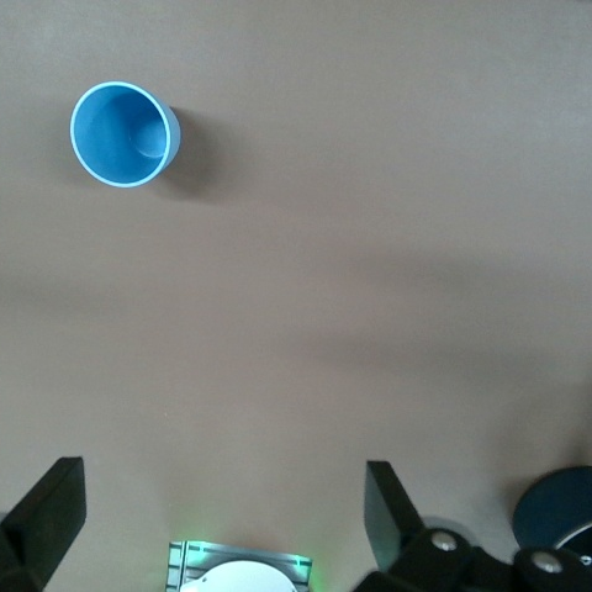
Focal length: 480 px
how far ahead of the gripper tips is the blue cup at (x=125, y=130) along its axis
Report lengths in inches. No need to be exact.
12 in
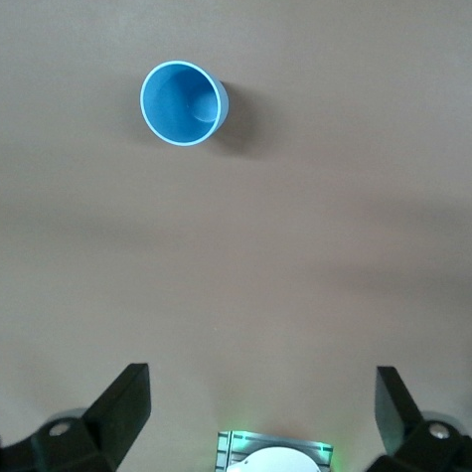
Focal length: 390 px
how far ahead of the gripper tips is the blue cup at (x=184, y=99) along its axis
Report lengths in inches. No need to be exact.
13 in
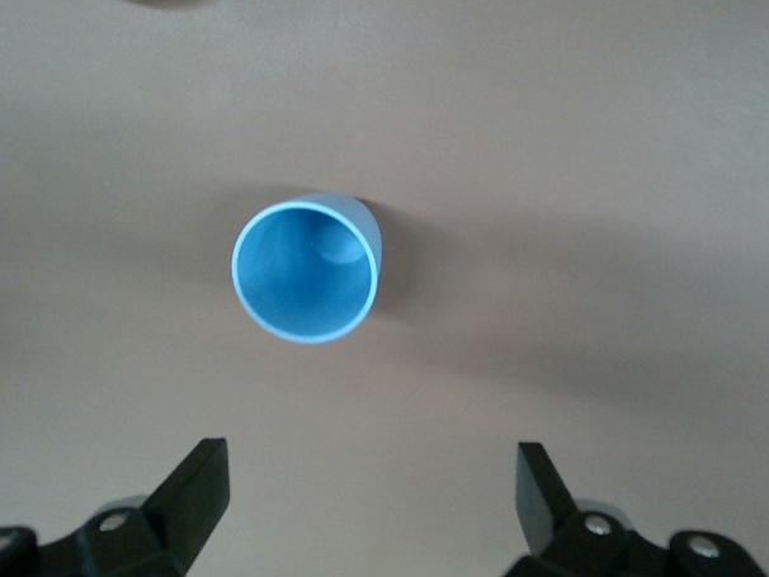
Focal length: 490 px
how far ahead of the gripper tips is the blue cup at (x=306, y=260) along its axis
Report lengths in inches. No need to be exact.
8 in
